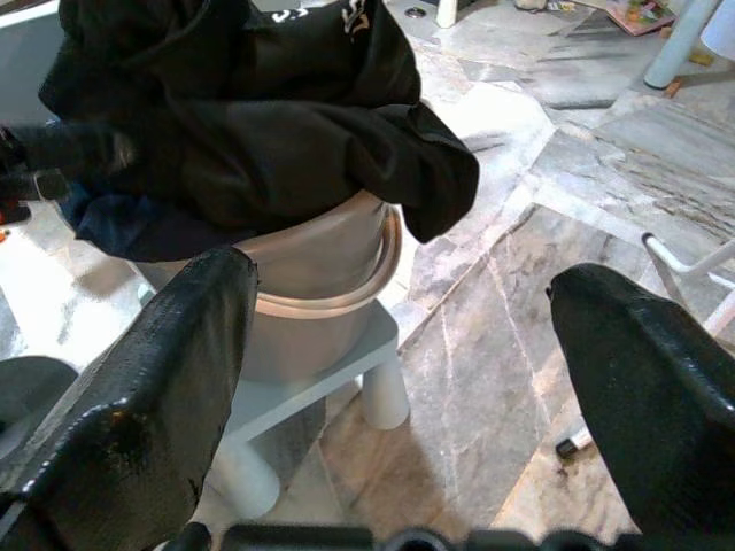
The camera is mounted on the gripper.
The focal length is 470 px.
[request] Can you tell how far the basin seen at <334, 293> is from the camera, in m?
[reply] 0.394 m
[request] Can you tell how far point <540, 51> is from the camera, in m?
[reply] 1.463 m
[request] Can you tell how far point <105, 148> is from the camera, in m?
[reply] 0.287 m
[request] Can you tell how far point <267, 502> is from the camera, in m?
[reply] 0.682 m
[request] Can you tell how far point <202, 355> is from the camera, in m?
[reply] 0.070 m
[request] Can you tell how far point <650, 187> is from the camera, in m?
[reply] 1.096 m
